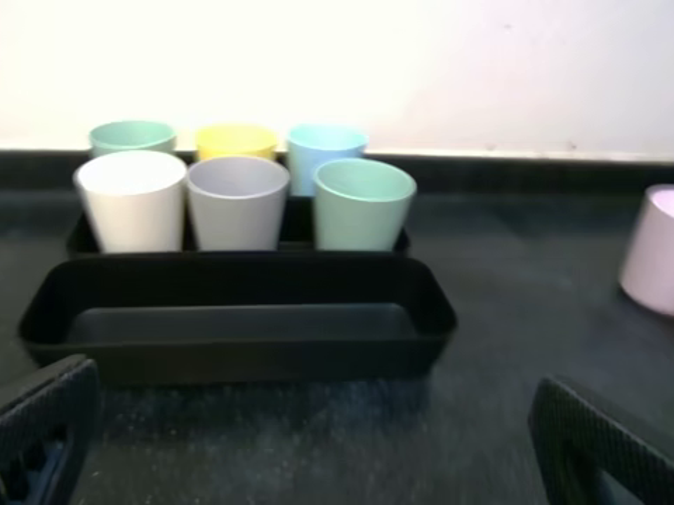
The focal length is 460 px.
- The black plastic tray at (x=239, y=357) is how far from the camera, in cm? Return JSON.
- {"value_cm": 26}
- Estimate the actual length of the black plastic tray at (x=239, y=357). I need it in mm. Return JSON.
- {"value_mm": 258}
